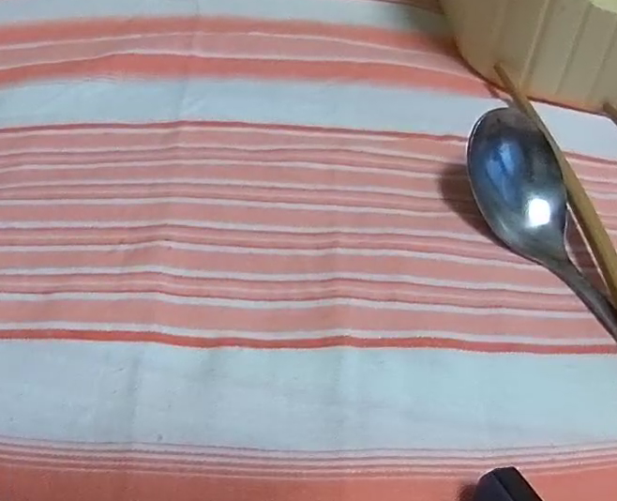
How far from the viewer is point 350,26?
23.3cm

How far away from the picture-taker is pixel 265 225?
0.152 metres

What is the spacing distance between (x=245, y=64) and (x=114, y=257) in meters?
0.099

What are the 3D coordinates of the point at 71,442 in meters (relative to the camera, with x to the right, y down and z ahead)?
(-0.048, 0.039, 0.107)

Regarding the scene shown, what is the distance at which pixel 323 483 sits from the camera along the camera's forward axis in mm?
108

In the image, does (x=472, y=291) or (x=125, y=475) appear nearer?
(x=125, y=475)

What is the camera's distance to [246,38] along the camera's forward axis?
218 millimetres

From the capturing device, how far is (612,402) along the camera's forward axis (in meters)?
0.127

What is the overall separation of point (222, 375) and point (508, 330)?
0.234ft

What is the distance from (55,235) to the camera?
5.67 inches

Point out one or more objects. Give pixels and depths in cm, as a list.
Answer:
- bare orange-and-white striped cloth (65, 215): 14.8 cm
- shiny steel spoon (522, 186): 15.0 cm

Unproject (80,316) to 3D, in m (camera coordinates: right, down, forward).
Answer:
(-0.053, 0.015, 0.128)

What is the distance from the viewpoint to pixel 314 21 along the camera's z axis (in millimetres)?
233

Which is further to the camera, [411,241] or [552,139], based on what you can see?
[552,139]

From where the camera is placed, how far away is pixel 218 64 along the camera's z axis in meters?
0.204

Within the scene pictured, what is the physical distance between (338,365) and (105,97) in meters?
0.124

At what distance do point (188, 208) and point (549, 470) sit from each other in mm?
112
